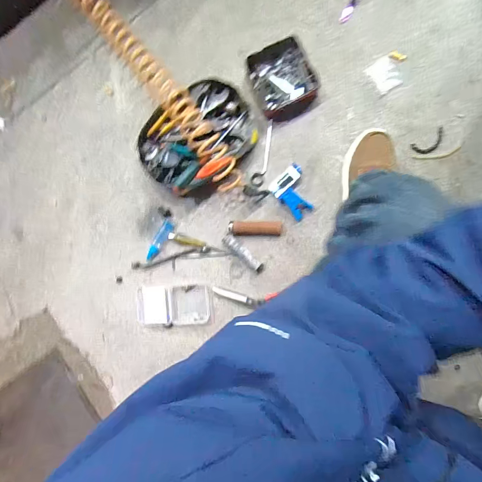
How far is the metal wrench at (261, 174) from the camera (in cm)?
84.0
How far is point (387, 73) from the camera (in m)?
0.80
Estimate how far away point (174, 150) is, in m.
0.77
